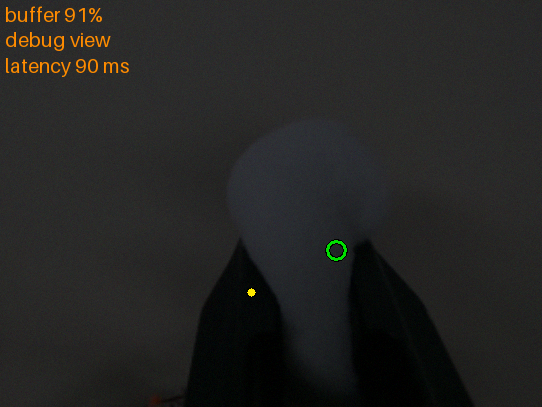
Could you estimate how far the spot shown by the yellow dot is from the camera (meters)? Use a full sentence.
Measured from the camera, the spot shown by the yellow dot is 0.063 m away.
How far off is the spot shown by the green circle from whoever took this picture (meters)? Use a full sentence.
The range from the camera to the spot shown by the green circle is 0.064 m.
